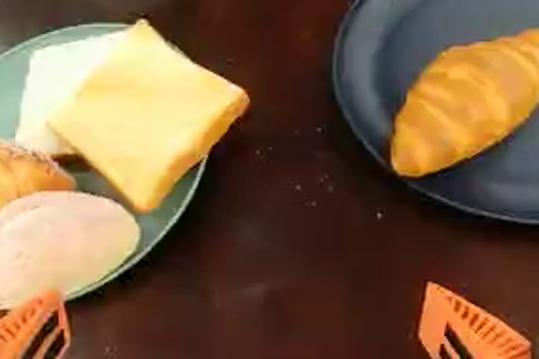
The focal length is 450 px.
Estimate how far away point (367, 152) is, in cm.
31.9
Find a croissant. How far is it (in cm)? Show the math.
Position in the image: (481, 104)
Opposite edges: (450, 48), (498, 143)
Apparent size = sqrt((498 - 450)^2 + (143 - 48)^2) = 106 px
True size: about 6.8 cm
Depth = focal length * true size / apparent size = 450 * 6.8 / 106 = 28.9 cm
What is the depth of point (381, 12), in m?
0.355
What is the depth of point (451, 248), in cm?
27.9
